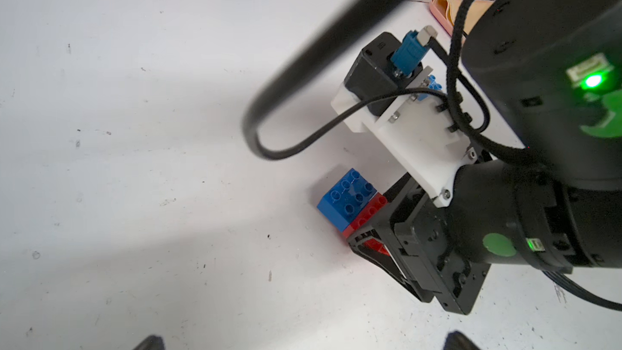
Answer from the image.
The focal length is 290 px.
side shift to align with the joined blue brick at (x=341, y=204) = Right: 0.038m
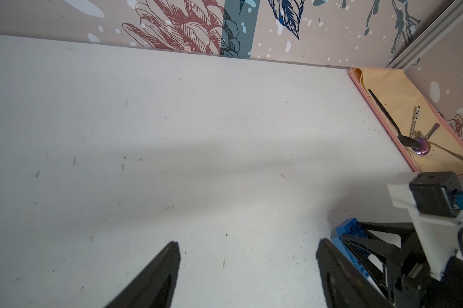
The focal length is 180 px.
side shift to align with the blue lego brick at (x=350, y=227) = Right: 0.153m
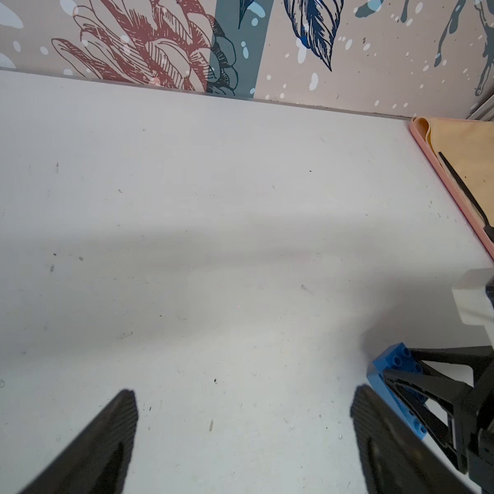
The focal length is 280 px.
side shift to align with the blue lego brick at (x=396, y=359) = Right: 0.146m
